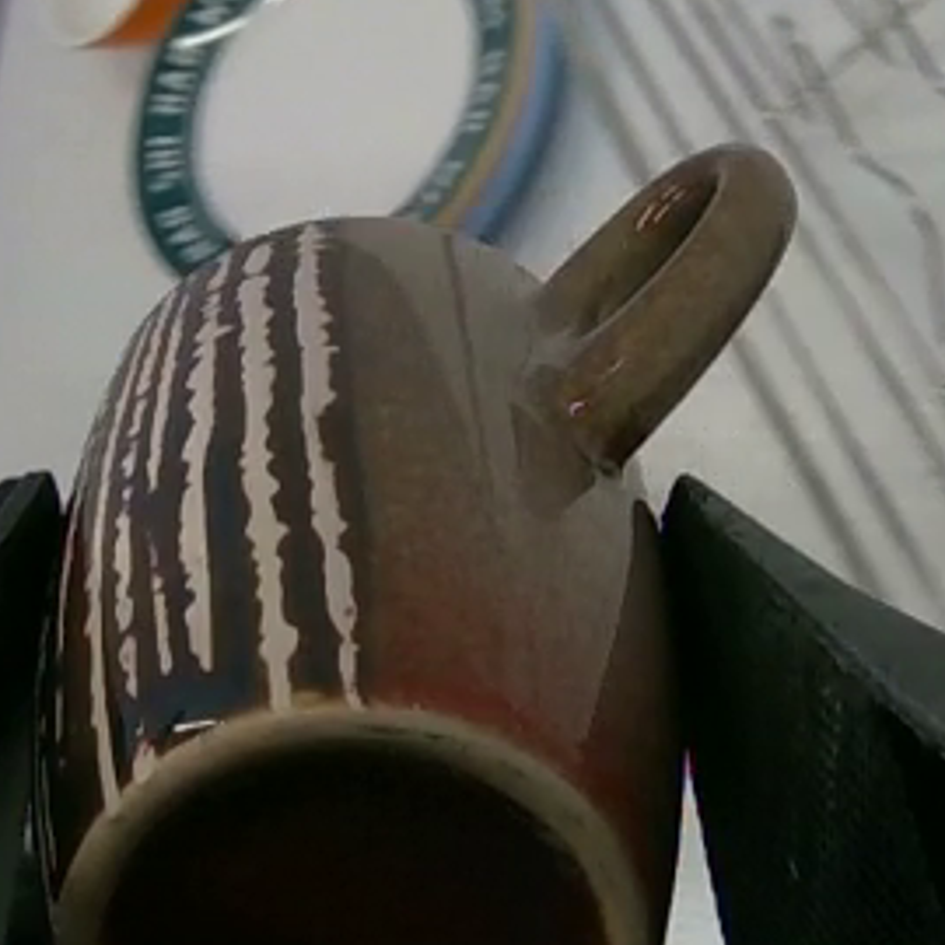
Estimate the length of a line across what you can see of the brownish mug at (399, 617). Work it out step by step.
Real span ≈ 5.0 cm
Opposite edges: (69, 558), (665, 665)
Apparent span = √((665 − 69)² + (665 − 558)²) = 606 px
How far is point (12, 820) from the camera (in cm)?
10.4
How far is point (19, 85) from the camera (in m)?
0.865
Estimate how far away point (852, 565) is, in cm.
41.3
